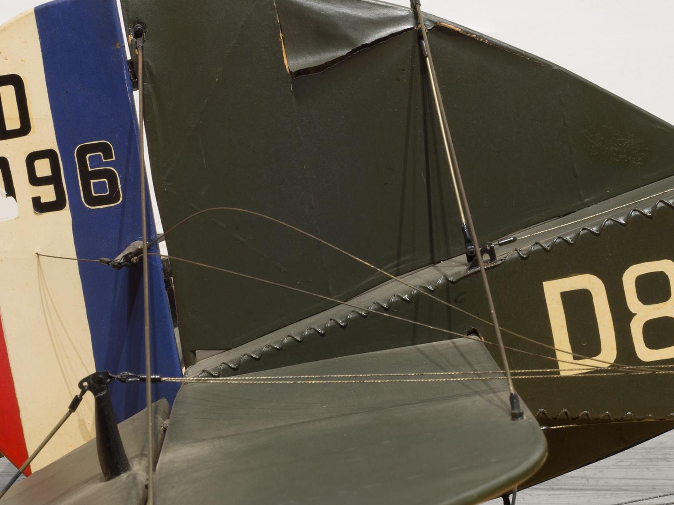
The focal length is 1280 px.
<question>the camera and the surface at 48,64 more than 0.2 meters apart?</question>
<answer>yep</answer>
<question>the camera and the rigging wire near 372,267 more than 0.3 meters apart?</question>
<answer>yep</answer>
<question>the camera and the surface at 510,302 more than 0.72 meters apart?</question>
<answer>nope</answer>
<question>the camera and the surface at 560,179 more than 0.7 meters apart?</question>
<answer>nope</answer>
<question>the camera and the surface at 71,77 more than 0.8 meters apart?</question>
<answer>nope</answer>
